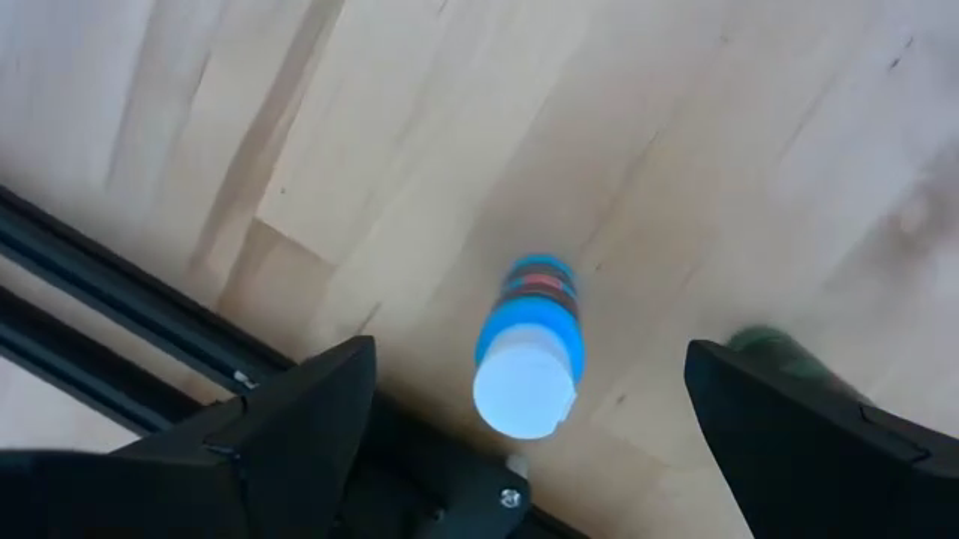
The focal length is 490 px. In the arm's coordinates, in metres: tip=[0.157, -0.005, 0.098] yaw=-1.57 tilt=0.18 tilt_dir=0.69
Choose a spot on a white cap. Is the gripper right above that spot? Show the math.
White cap: pixel (525, 387)
Spot straight below the gripper: (532, 310)
Offset right in the picture ≈ -0.002 m
Offset up in the picture ≈ -0.015 m
Picture right, in the arm's axes = (cos(yaw), sin(yaw)) = (cos(-1.57), sin(-1.57)) = (0.001, -1.000)
Picture up, in the arm's axes = (-sin(yaw), cos(yaw)) = (1.000, 0.001)
Move = offset right × picture right + offset up × picture up = -0.002 × (0.001, -1.000) + (-0.015) × (1.000, 0.001) = (-0.015, 0.002) m
Target = tip + move = (0.157, -0.005) + (-0.015, 0.002) = (0.142, -0.003) m
Length of the move = √((-0.015)² + 0.002²) = 0.015 m
Lined up (within 0.02 m)? 0.015 < 0.02, so yes
